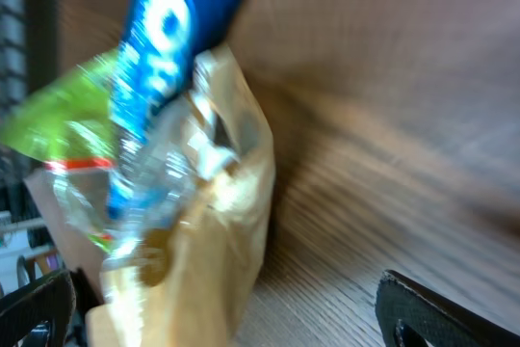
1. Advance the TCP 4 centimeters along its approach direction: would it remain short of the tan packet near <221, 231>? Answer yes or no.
Yes.
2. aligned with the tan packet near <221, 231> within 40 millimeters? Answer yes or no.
Yes.
